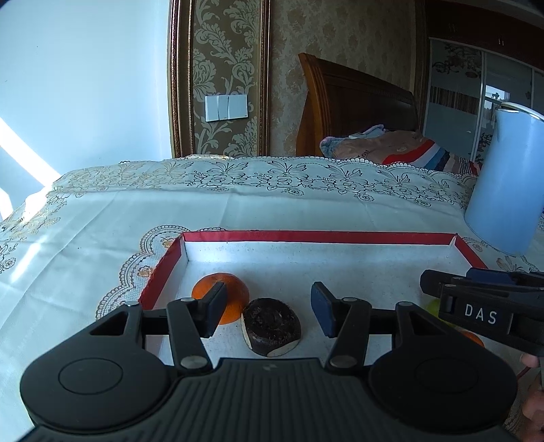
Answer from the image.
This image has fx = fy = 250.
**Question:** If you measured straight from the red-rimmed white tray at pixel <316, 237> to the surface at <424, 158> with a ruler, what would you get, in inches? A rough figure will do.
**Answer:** 56 in

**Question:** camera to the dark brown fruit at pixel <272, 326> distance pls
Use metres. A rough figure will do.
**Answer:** 0.16 m

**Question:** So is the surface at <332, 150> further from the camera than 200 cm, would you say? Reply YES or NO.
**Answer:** NO

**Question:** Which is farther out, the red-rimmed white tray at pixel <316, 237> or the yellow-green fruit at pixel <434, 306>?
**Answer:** the red-rimmed white tray

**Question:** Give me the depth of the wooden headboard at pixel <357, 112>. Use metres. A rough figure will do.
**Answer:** 1.27 m

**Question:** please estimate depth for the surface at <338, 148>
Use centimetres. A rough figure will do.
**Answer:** 103 cm

